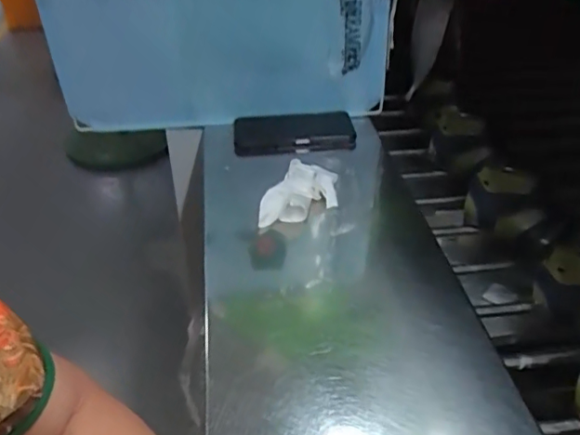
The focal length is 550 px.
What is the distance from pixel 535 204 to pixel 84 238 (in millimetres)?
1877

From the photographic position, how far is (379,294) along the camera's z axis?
3.379 feet

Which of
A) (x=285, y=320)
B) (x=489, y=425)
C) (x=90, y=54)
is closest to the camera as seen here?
(x=489, y=425)

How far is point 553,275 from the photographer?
1.789 feet

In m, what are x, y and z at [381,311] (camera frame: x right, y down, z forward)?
(0.173, 0.178, 1.041)

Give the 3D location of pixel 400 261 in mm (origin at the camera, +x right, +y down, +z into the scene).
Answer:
(186, 75, 933)

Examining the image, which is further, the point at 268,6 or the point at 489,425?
the point at 268,6

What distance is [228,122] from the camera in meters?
0.83

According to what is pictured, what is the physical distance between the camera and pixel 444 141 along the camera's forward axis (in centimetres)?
82.9

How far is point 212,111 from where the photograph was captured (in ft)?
2.67

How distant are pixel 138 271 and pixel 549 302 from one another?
1.63m

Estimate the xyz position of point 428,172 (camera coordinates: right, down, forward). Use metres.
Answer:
(0.205, -0.067, 0.819)

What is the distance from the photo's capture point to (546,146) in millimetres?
869

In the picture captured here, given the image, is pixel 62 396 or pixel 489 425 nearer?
pixel 62 396

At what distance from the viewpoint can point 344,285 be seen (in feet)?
3.57

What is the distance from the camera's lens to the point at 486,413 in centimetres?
41.9

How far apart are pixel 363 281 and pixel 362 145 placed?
295 millimetres

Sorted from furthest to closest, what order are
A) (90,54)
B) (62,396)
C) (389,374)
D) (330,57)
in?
1. (330,57)
2. (90,54)
3. (389,374)
4. (62,396)

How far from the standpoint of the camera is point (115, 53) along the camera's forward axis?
0.76 m

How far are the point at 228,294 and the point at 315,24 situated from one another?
1.771 ft

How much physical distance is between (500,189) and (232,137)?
37.5 centimetres

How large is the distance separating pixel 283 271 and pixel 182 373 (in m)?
0.27

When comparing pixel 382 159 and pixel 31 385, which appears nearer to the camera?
pixel 31 385
